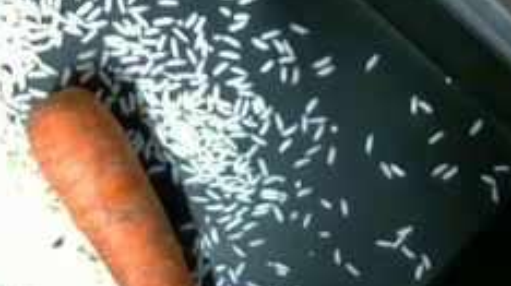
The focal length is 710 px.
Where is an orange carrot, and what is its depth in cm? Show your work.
Location: (81, 149)
Endpoints: (113, 275), (176, 239)
Size in pixels = sqrt((176 - 113)^2 + (275 - 239)^2) = 73 px
Actual size: about 2.4 cm
Distance from the camera = focal length * actual size / size in pixels = 710 * 2.4 / 73 = 23.3 cm
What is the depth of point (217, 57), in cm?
24.2
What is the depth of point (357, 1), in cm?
24.4
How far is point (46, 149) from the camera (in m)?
0.219
